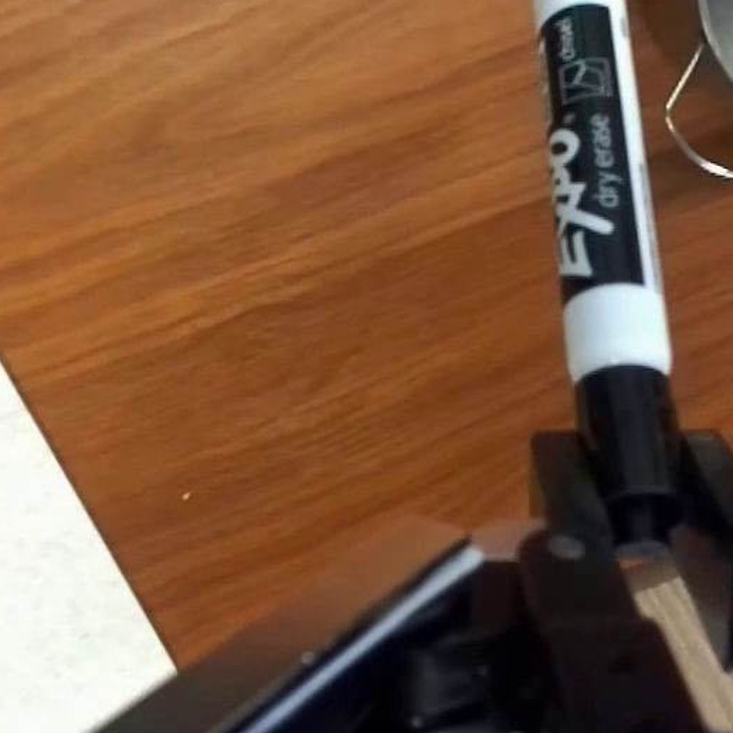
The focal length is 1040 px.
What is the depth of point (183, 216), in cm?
34.4
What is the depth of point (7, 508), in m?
1.148
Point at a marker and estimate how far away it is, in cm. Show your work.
Position in the image: (614, 319)
Endpoints: (557, 252), (654, 240)
Size in the image = √((654 − 557)² + (252 − 240)²) = 98 px
True size ≈ 1.7 cm
Depth = focal length × true size ÷ size in the image = 1040 × 1.7 ÷ 98 = 18.0 cm
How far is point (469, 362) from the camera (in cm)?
36.9
